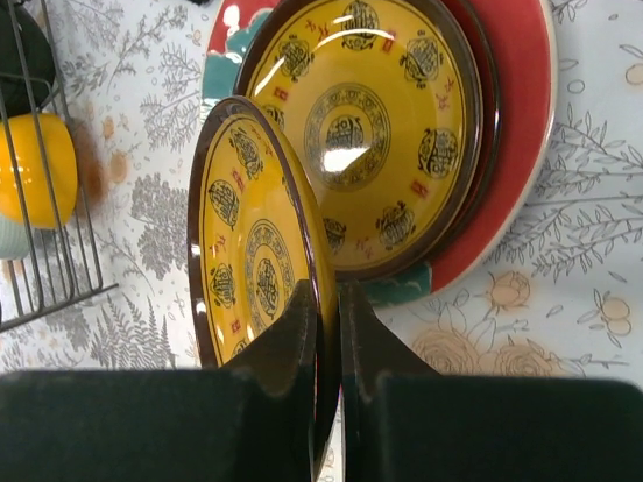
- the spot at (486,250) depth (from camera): 19.4cm
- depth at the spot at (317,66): 23.9cm
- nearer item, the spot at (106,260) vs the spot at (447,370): the spot at (447,370)
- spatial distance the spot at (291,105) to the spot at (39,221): 29.5cm
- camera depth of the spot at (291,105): 25.4cm
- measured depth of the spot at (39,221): 41.7cm
